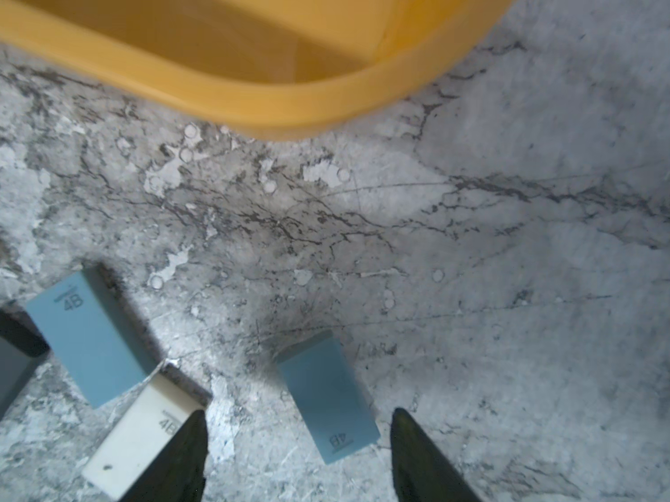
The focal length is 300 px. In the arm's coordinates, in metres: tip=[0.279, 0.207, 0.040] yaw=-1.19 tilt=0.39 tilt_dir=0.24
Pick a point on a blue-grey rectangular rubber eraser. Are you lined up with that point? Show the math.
Blue-grey rectangular rubber eraser: pixel (313, 366)
Spot straight below the gripper: (300, 397)
Gap right in the picture ~ 0.005 m
Gap up in the picture ~ 0.012 m
Picture right, in the arm's axes = (cos(yaw), sin(yaw)) = (cos(-1.19), sin(-1.19)) = (0.372, -0.928)
Picture up, in the arm's axes = (-sin(yaw), cos(yaw)) = (0.928, 0.372)
Move = gap right * picture right + gap up * picture up = 0.005 * (0.372, -0.928) + 0.012 * (0.928, 0.372) = (0.013, 0.000) m
New position = tip + move = (0.279, 0.207) + (0.013, 0.000) = (0.292, 0.207) m
Length of the move = sqrt(0.013**2 + 0.000**2) = 0.013 m
Lined up (within 0.02 m)? 0.013 < 0.02, so yes
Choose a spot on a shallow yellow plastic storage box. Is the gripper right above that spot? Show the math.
Shallow yellow plastic storage box: pixel (271, 67)
Spot straight below the gripper: (300, 397)
Gap right in the picture ~ -0.010 m
Gap up in the picture ~ 0.114 m
Picture right, in the arm's axes = (cos(yaw), sin(yaw)) = (cos(-1.19), sin(-1.19)) = (0.372, -0.928)
Picture up, in the arm's axes = (-sin(yaw), cos(yaw)) = (0.928, 0.372)
Move = gap right * picture right + gap up * picture up = -0.010 * (0.372, -0.928) + 0.114 * (0.928, 0.372) = (0.102, 0.052) m
New position = tip + move = (0.279, 0.207) + (0.102, 0.052) = (0.381, 0.259) m
Length of the move = sqrt(0.102**2 + 0.052**2) = 0.114 m
Lined up (within 0.02 m)? 0.114 >= 0.02, so no
